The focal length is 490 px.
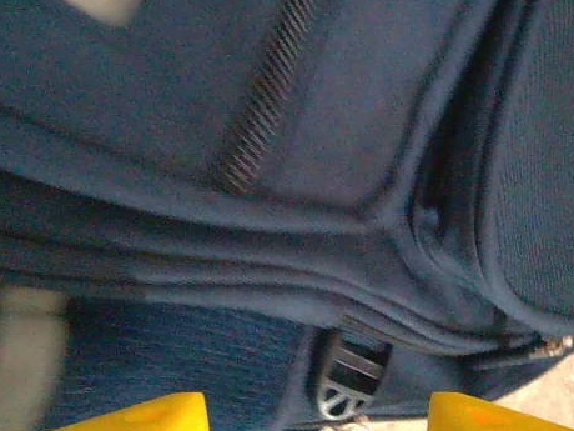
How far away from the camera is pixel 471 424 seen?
7.3 cm

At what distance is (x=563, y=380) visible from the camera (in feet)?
1.15

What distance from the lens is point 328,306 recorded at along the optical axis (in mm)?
131

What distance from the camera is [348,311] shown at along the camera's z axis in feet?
0.44
